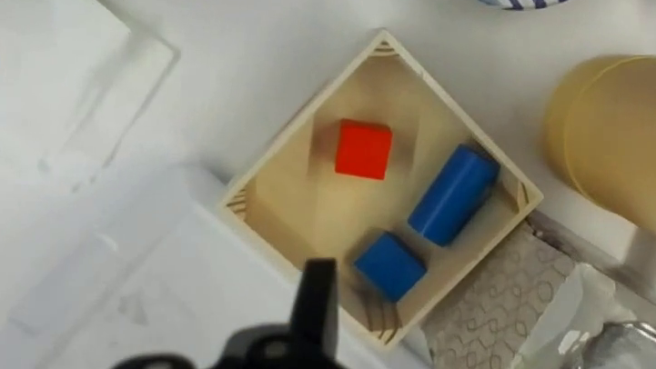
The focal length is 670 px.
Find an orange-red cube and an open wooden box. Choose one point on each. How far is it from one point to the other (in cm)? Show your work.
Orange-red cube: pixel (363, 148), depth ≈ 39.7 cm
Open wooden box: pixel (262, 239), depth ≈ 41.3 cm
Difference in the image plane ≈ 8.4 cm
Depth difference = 41.3 − 39.7 = 1.6 cm
Straight-line distance = √(difference in the image plane² + depth difference²) = √(8.4² + 1.6²) = 8.6 cm
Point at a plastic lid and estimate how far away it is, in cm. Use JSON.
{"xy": [139, 316], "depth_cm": 42.8}
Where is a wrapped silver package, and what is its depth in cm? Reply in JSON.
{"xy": [502, 316], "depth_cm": 37.4}
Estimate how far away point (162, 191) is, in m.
0.403
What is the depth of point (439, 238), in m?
0.418
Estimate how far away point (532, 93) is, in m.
0.430
